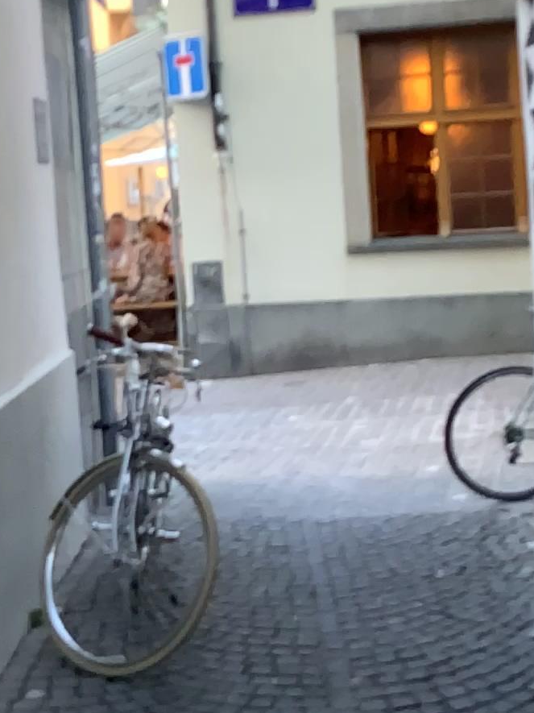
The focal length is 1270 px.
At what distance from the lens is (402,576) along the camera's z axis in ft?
15.9

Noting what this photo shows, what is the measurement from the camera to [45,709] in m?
3.69

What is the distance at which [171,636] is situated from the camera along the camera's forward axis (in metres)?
4.17

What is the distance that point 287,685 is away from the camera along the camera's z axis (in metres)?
3.83
